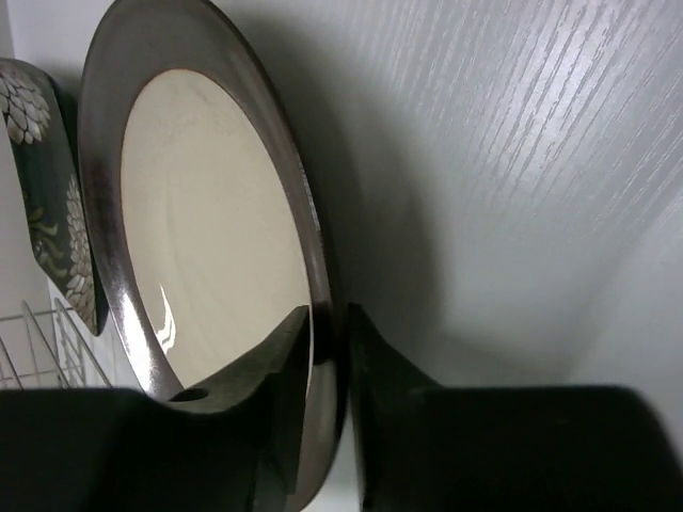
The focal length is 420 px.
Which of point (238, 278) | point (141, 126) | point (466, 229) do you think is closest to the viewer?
point (466, 229)

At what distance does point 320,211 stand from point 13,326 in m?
0.691

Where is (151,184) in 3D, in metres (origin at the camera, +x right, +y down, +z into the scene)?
(-0.104, -0.041, 0.228)

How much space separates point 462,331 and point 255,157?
9.5 cm

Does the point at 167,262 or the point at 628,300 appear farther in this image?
the point at 167,262

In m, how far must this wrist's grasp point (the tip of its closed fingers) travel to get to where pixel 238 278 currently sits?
0.059

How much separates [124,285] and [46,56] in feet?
0.768

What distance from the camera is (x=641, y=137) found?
0.275 ft

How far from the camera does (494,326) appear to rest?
0.381 ft

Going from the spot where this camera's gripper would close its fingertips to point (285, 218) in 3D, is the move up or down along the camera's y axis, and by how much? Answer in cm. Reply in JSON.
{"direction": "up", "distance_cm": 3.4}

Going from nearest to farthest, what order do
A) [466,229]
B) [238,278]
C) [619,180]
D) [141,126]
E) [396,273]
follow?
[619,180], [466,229], [396,273], [238,278], [141,126]

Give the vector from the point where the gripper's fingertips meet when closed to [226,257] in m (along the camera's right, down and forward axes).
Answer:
(-0.048, -0.020, 0.043)

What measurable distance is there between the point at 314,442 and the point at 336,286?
6.0 centimetres

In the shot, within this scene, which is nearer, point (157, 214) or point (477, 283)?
point (477, 283)

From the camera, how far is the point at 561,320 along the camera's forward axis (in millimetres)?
103

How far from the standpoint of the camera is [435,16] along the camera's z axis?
0.108 m

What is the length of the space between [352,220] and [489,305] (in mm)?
53

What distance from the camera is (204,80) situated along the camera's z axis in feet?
0.536

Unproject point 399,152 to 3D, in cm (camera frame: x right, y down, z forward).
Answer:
(1.7, -3.2, 12.5)

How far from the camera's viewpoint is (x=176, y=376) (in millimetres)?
269

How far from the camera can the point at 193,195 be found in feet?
0.653

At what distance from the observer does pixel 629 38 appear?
82 mm

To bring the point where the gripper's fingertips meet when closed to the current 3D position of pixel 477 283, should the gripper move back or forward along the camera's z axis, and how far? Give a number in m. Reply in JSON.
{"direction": "back", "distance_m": 0.032}

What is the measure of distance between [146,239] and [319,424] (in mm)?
169

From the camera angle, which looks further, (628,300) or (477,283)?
(477,283)

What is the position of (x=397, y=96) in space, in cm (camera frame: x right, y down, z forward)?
(1.6, -4.7, 12.2)

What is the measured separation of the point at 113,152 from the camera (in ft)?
0.785
